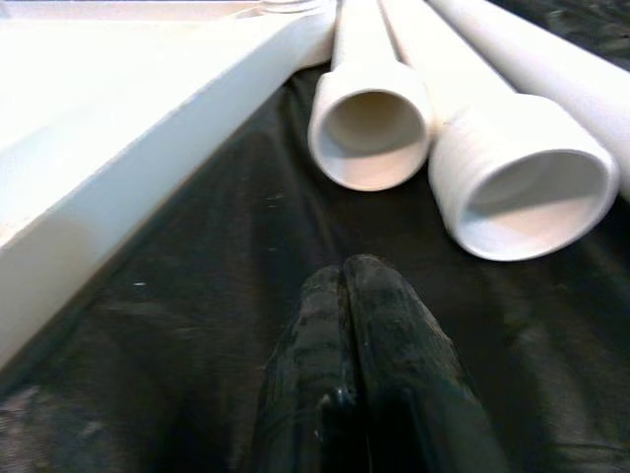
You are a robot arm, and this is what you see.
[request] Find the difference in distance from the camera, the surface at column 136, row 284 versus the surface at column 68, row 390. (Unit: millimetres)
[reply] 31
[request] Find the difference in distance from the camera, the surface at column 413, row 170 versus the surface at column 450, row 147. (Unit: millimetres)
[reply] 22
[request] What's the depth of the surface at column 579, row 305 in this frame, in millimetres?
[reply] 130
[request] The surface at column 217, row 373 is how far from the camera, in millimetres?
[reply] 114
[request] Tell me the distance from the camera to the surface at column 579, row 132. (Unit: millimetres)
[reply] 117
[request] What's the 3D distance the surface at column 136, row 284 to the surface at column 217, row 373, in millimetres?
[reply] 49
